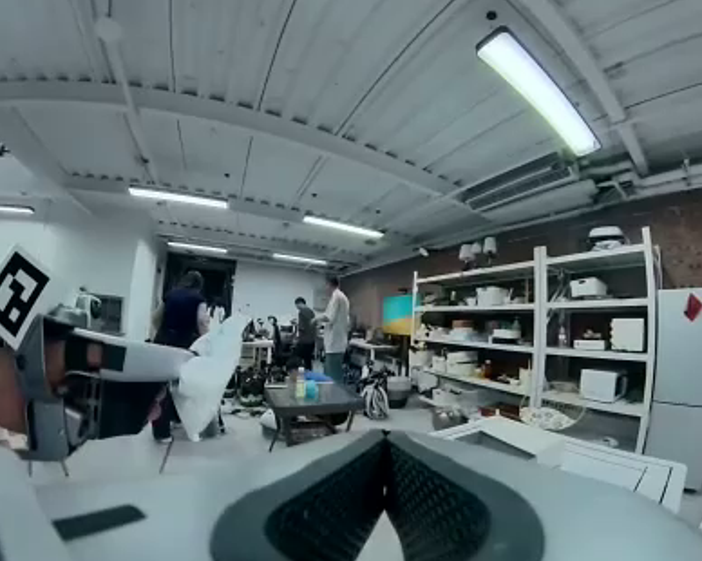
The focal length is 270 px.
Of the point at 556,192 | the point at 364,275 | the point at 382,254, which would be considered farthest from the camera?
the point at 364,275

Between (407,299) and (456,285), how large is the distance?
0.922 metres

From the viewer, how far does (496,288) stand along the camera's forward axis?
2.754 m

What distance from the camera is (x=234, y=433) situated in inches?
94.37

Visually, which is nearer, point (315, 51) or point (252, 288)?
point (315, 51)

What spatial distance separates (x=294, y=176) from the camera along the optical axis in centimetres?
327.9

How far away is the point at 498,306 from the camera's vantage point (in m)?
2.619

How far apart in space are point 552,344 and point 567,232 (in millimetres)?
1300

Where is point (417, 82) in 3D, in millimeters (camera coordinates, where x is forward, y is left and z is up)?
(1713, -432, 1439)

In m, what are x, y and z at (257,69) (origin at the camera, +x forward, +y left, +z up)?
(1.715, 0.708, 1.520)

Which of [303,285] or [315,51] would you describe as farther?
[303,285]

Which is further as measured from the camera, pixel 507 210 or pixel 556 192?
pixel 507 210

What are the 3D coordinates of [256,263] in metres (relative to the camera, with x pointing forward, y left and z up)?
(6.303, 2.206, 0.410)

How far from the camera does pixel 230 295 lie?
6.297 m

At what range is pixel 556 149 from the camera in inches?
74.74

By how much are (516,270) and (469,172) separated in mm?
1192

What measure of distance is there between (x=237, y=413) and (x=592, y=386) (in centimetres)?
359.8

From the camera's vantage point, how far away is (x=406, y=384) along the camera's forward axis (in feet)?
11.704

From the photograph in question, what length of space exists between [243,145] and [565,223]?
142.80 inches

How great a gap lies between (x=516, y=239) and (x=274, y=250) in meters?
4.655

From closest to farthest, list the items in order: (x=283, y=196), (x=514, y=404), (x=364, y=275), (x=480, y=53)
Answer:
(x=480, y=53) < (x=514, y=404) < (x=283, y=196) < (x=364, y=275)

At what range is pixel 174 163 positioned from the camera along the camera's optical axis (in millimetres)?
3004

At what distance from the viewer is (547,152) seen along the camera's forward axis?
1941mm
